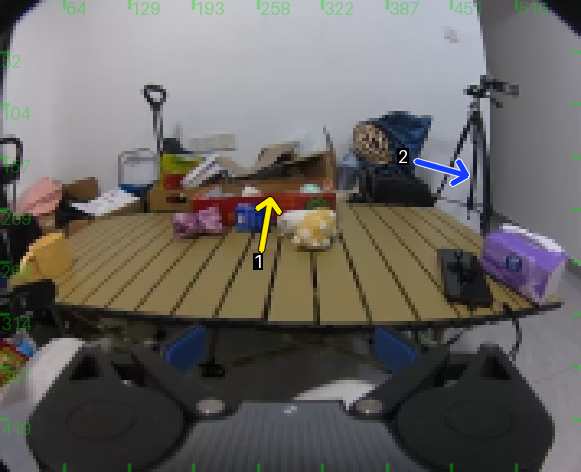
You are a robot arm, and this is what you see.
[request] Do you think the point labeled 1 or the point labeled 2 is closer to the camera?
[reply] point labeled 1
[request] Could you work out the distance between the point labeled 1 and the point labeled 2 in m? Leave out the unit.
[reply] 1.244
